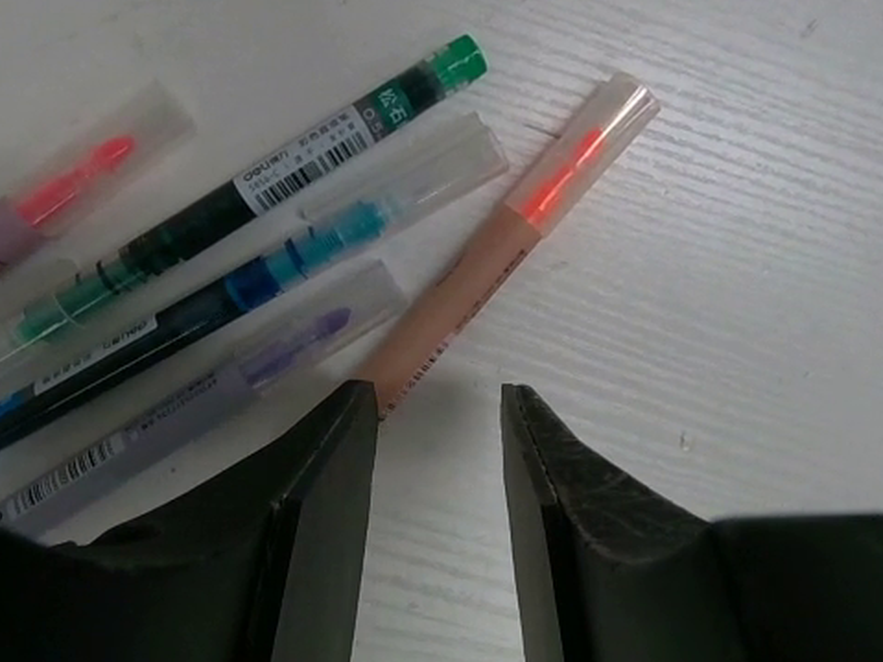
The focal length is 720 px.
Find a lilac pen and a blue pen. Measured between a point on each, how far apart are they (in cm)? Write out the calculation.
Lilac pen: pixel (321, 325), depth: about 16.0 cm
Blue pen: pixel (354, 216), depth: about 15.5 cm
Offset across the image: about 2.5 cm
Depth offset = 16.0 - 15.5 = 0.5 cm
Straight-line distance = sqrt(offset across the image^2 + depth offset^2) = sqrt(2.5^2 + 0.5^2) = 2.5 cm
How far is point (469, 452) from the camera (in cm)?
17.1
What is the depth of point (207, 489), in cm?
9.0
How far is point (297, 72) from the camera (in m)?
0.155
